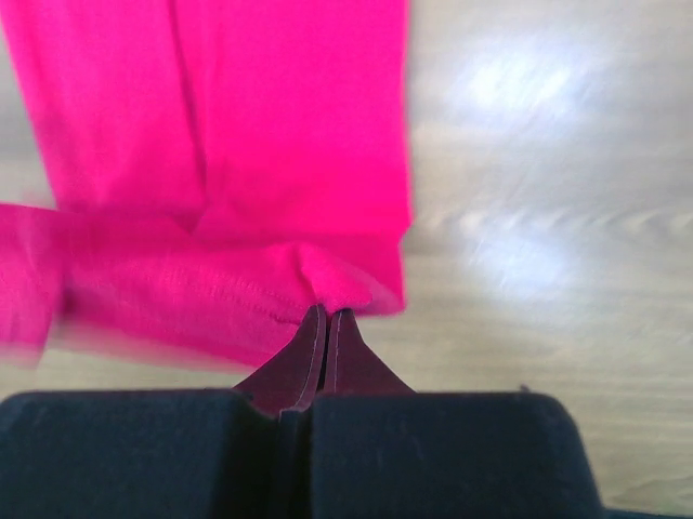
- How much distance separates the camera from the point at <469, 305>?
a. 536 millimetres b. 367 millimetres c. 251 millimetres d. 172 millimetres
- c
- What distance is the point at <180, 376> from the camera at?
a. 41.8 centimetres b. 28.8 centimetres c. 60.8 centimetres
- b
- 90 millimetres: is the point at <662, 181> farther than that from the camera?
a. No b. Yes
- b
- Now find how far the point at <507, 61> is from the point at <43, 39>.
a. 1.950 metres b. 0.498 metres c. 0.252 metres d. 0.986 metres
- c
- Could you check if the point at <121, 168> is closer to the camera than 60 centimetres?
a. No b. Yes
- b
